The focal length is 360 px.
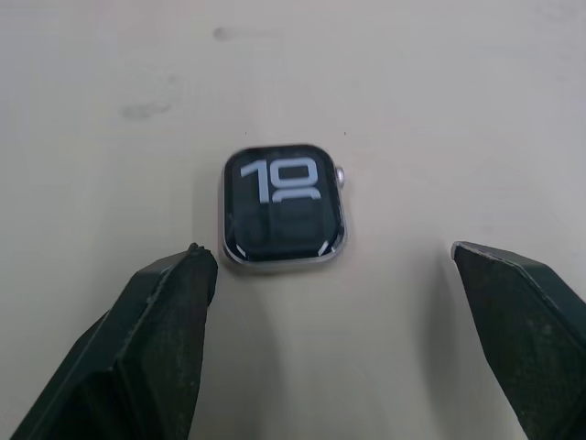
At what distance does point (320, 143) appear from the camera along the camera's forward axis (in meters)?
0.120

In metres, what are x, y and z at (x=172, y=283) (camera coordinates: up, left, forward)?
(-0.013, 0.023, 0.070)

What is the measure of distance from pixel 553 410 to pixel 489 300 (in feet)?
0.076

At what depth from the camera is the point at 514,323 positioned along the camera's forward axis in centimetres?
7.1

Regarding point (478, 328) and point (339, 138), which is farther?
point (339, 138)

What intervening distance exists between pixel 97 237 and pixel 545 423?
113mm

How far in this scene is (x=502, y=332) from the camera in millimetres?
74

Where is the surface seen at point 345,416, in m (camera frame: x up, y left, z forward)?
(-0.048, -0.013, 0.087)

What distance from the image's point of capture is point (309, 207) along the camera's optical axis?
0.102m

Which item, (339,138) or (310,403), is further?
(339,138)

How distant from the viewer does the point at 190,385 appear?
72 mm

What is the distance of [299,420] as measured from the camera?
8.6cm

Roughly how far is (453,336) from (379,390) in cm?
2.5

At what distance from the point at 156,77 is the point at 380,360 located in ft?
0.403

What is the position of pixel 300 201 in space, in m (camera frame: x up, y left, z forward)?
(0.004, -0.002, 0.102)

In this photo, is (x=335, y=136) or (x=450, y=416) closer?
(x=450, y=416)

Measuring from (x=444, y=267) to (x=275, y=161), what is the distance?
0.191 feet

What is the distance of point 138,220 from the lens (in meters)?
0.107

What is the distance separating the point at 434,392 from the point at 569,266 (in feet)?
0.183

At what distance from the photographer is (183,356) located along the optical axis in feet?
0.231

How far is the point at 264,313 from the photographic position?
97mm
